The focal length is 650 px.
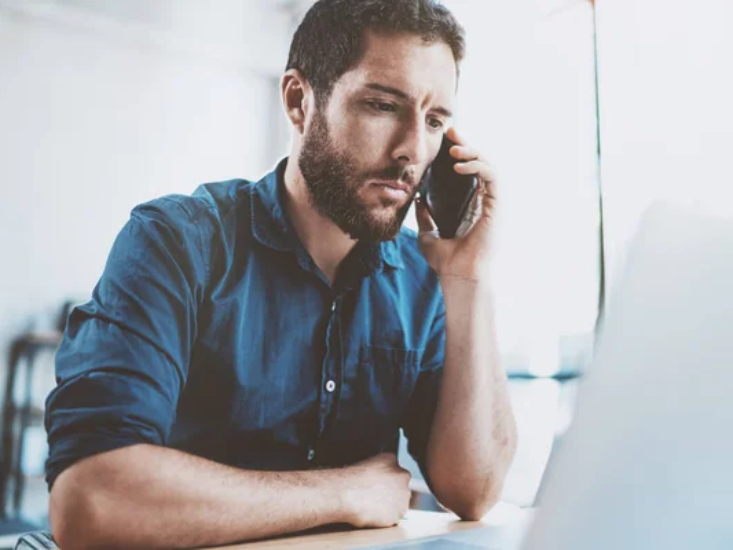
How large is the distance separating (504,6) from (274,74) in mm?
1105

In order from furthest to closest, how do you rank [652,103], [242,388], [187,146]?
[187,146]
[652,103]
[242,388]

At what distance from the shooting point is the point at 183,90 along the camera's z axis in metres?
3.03

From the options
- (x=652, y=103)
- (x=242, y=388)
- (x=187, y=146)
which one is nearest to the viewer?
(x=242, y=388)

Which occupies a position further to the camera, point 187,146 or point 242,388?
point 187,146

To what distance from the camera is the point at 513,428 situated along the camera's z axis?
104 centimetres

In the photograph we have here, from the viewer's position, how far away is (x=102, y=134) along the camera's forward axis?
10.3 ft

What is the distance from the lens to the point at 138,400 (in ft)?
2.42

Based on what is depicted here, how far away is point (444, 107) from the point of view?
3.52ft

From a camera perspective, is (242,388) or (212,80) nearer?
(242,388)

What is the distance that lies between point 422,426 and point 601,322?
83 centimetres

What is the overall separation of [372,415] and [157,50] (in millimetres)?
2683

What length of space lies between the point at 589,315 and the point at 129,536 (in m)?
1.26

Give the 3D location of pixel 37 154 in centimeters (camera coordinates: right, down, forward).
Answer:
(-165, -60, 326)

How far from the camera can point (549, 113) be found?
1.80m

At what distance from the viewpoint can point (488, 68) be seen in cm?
200

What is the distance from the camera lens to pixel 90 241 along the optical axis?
10.1 ft

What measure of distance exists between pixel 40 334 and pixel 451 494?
2763 millimetres

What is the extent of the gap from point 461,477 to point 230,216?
0.53 metres

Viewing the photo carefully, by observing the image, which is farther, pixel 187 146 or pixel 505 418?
pixel 187 146

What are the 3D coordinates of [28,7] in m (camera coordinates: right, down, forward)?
(-1.59, -1.26, 3.07)

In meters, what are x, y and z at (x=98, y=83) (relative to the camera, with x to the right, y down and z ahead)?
(-1.30, -0.93, 3.15)

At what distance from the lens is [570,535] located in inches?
9.6
